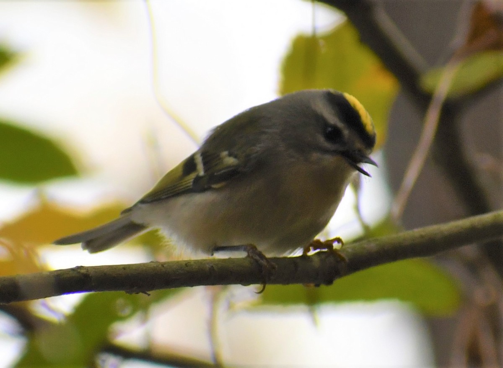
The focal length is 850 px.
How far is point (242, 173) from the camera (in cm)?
24.4
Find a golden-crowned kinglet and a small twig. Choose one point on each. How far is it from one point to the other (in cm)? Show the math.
Golden-crowned kinglet: pixel (256, 180), depth ~ 23.9 cm
Small twig: pixel (424, 140), depth ~ 23.1 cm
Gap across the image ~ 4.7 cm
Depth gap = 23.9 - 23.1 = 0.8 cm
Distance = sqrt(gap across the image**2 + depth gap**2) = sqrt(4.7**2 + 0.8**2) = 4.8 cm
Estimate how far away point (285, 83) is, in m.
0.23
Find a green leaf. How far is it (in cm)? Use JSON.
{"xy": [380, 286], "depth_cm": 21.2}
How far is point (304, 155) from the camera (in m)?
0.24
